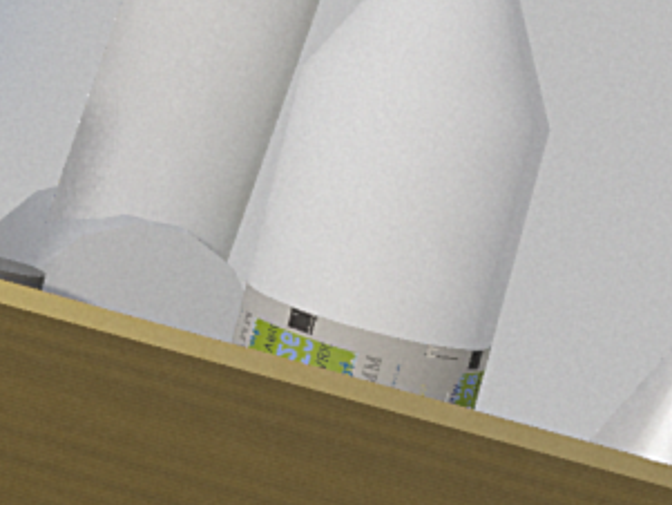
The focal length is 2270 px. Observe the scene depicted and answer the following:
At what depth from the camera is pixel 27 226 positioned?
977mm

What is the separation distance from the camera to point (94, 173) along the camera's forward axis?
94.4 centimetres

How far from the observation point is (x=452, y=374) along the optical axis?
30.25 inches

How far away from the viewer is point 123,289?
0.922 metres

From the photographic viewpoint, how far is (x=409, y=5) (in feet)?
2.497

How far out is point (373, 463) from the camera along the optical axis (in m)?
0.335

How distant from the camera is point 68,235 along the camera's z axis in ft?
3.036
